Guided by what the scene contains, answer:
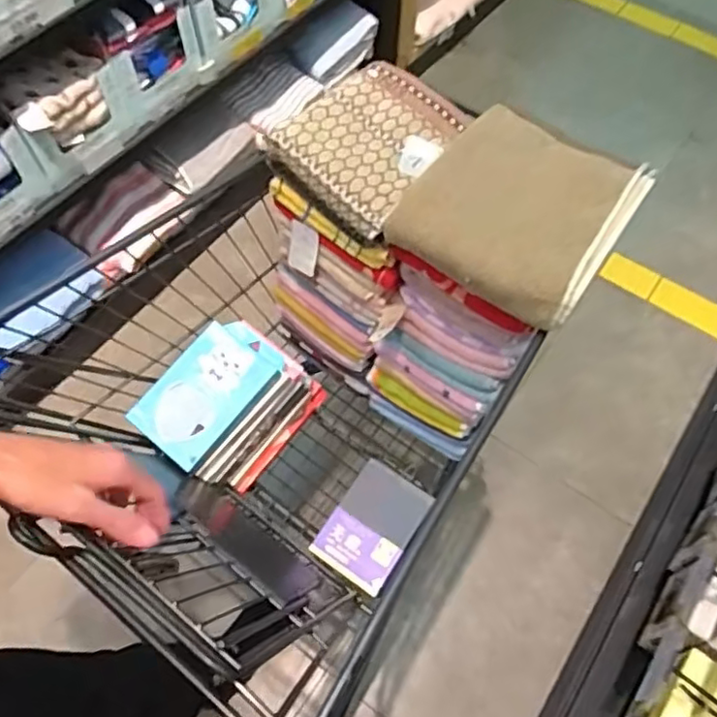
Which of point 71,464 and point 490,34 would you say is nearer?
point 71,464

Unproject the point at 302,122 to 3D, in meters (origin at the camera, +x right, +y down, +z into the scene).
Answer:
(-0.062, -0.264, 0.694)

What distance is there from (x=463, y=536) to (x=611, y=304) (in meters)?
0.726

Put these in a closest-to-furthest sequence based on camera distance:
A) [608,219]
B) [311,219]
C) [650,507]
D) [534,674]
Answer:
[608,219] < [311,219] < [534,674] < [650,507]

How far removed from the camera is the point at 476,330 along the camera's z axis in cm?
74.2

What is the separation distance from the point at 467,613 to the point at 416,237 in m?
0.936

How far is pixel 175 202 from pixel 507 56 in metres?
1.399

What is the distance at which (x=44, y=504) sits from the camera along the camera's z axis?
1.312 feet

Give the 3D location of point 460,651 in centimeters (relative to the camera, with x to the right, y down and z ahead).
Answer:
(20.6, 59.0, 124.7)

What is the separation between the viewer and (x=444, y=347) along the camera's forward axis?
78.0 centimetres

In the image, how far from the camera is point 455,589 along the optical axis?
128.1 cm

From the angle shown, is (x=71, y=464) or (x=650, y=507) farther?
(x=650, y=507)

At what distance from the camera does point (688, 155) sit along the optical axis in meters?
2.220

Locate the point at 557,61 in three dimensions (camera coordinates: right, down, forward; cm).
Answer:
(69.0, -102.9, 214.6)

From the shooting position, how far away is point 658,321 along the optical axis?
1.623m

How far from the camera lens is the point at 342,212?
684 millimetres

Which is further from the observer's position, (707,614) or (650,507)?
(650,507)

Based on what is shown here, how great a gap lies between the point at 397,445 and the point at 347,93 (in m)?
0.510

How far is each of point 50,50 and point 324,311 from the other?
69.8 centimetres

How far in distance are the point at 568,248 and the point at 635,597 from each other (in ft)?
2.721

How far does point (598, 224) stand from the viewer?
649 millimetres

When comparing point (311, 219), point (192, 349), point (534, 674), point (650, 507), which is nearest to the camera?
point (311, 219)

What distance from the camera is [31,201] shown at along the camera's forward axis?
1120 mm
